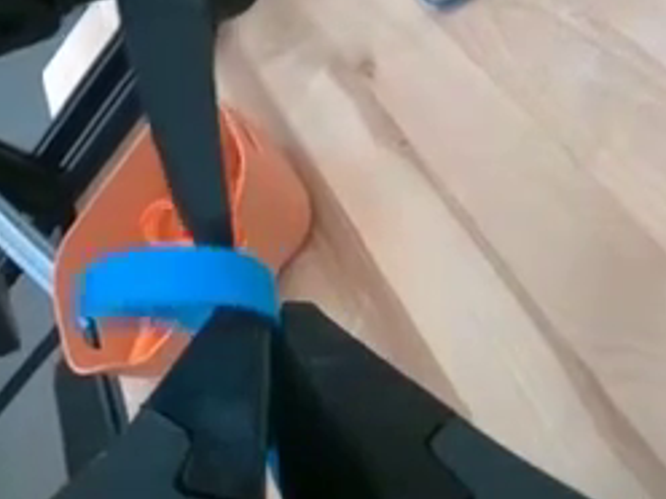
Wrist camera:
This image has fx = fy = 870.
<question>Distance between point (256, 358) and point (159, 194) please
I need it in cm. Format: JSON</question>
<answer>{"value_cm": 41.2}</answer>
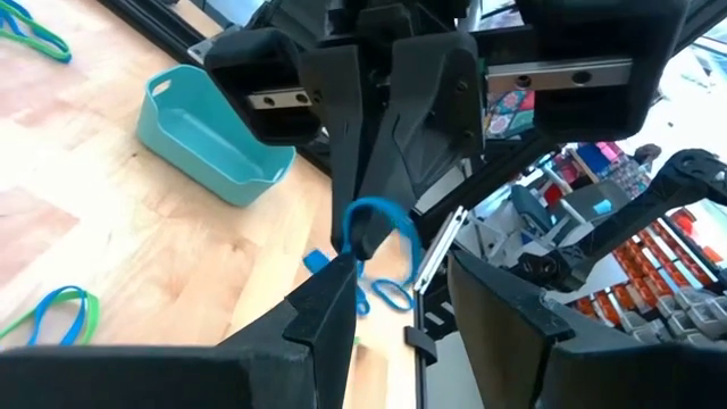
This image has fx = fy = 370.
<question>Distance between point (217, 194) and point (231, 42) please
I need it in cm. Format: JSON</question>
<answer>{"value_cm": 25.3}</answer>
